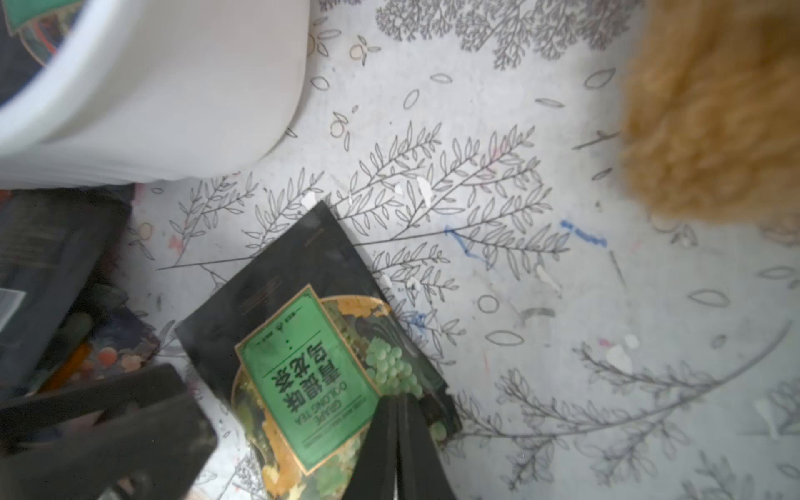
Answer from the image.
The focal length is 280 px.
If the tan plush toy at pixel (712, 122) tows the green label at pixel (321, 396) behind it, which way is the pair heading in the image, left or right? right
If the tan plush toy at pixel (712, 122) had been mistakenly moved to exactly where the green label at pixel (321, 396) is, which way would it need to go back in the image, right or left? right
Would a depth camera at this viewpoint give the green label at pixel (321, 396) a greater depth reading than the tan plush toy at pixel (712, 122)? yes
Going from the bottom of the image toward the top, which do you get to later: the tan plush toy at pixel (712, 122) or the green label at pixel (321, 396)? the tan plush toy
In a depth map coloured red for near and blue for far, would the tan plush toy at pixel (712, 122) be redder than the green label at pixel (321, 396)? yes
